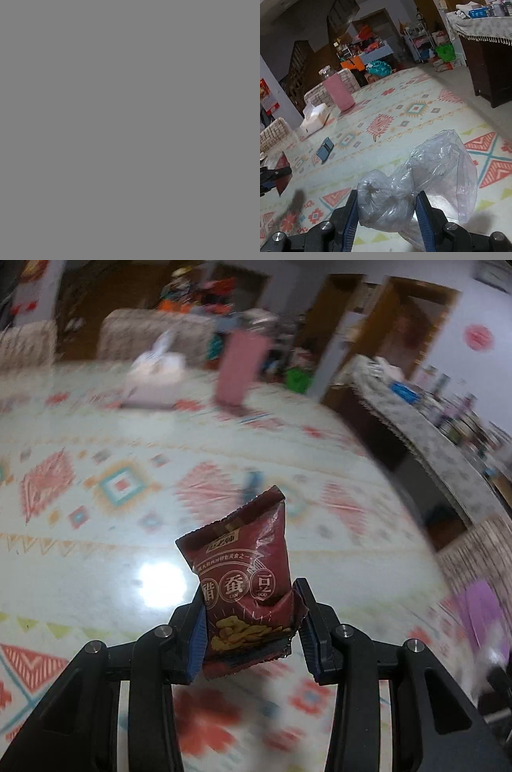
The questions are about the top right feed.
* **the white tissue box @ (315, 119) camera range (cm):** 58.7
* **the small blue case @ (325, 149) compared to the pink tumbler @ (338, 93), nearer:** small blue case
* **measured depth of the pale glossy tablecloth @ (411, 117) (cm):** 35.6
